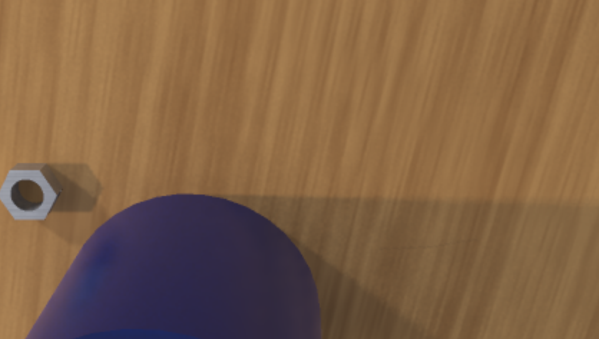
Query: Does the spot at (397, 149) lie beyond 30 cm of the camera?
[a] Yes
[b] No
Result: b
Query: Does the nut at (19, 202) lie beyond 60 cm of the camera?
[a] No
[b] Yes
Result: a
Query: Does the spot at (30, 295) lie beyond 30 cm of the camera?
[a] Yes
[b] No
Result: b
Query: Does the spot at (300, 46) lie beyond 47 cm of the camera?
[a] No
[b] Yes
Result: a
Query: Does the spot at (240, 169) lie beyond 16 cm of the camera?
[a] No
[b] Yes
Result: b
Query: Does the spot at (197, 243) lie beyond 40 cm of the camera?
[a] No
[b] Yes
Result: a
